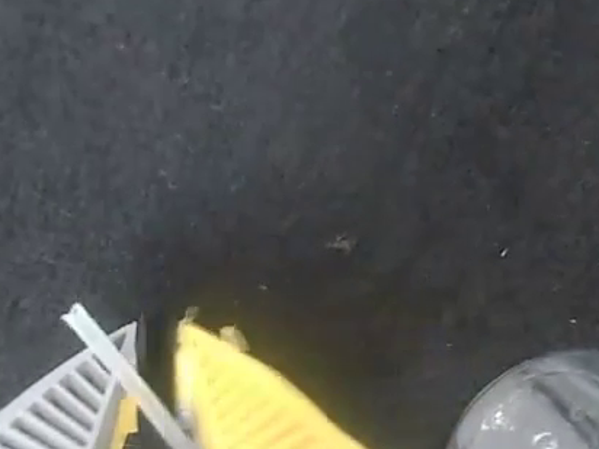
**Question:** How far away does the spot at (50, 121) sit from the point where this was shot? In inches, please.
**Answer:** 4.0 in

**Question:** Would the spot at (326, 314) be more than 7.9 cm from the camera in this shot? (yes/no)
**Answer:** yes

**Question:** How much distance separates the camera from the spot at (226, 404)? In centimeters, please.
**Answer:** 10.4 cm

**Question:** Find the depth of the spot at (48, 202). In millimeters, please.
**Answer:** 107 mm

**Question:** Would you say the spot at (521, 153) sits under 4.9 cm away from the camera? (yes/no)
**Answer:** no

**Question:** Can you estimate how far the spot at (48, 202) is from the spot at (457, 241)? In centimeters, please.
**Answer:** 7.2 cm

